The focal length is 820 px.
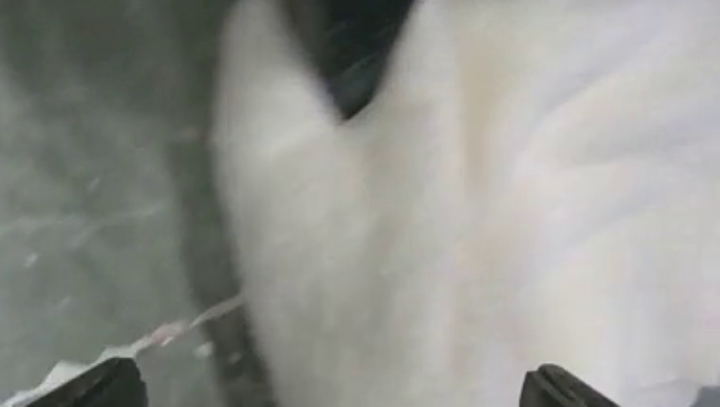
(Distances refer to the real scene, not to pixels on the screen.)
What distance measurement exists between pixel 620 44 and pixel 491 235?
7.1 centimetres

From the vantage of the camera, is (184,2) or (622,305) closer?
(184,2)

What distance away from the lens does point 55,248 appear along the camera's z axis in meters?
0.206

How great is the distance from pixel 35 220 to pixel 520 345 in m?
0.143

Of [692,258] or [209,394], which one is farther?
[692,258]

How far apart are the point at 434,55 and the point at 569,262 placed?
0.080 m

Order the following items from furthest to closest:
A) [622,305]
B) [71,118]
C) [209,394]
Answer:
[622,305], [209,394], [71,118]

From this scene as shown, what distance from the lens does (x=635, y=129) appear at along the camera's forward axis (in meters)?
0.261

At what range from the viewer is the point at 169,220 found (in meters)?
0.219

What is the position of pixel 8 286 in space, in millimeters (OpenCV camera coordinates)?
(-86, 21, 201)

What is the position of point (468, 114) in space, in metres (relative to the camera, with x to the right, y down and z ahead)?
(0.031, -0.025, 0.234)

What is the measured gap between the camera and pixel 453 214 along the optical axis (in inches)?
9.15

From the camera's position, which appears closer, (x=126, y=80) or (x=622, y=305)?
(x=126, y=80)

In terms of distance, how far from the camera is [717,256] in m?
0.289

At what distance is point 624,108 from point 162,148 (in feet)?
0.460

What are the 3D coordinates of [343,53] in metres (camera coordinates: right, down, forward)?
(-0.004, -0.034, 0.192)

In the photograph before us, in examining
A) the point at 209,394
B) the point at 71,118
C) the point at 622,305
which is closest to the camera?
the point at 71,118

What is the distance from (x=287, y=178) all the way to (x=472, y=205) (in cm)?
5.5

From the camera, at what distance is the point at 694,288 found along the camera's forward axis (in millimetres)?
286

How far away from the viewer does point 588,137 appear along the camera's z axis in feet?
0.834

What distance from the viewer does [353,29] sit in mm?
188

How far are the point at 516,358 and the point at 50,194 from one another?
0.464ft

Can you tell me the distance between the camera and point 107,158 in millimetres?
210
